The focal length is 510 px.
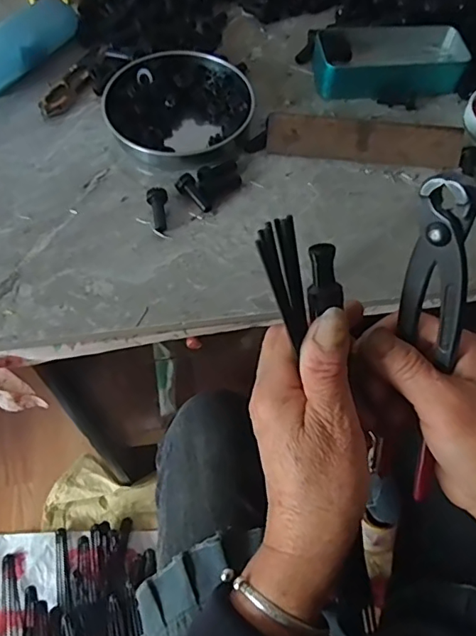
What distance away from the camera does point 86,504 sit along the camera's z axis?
1049mm

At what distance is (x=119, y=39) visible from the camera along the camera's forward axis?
0.555 m

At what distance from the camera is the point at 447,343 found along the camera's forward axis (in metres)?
0.262

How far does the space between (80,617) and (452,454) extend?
2.995 ft

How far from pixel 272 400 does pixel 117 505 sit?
35.59 inches

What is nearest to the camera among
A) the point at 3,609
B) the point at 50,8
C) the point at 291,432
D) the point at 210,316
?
the point at 291,432

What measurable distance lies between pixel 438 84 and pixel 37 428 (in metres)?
1.006

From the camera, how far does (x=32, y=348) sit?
1.276 feet

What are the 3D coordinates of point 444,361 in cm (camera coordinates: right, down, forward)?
(10.8, 2.3, 26.5)

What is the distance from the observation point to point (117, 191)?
46.0cm

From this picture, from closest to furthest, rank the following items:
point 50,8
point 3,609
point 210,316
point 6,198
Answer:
1. point 210,316
2. point 6,198
3. point 50,8
4. point 3,609

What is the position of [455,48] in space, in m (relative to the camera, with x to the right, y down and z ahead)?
(0.235, -0.292, 0.547)

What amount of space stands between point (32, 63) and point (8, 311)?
11.99 inches

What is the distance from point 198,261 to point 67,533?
835 mm

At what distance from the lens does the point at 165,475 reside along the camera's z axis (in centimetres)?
52.4

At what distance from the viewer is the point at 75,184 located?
0.462m

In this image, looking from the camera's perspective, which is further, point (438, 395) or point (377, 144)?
point (377, 144)

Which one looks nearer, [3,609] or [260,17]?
[260,17]

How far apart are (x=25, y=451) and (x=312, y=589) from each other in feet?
3.344

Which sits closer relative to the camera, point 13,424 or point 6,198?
point 6,198

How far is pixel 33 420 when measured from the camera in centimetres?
112.2

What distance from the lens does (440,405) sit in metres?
0.251

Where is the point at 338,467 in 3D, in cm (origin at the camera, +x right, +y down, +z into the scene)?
(4.8, 7.1, 24.1)
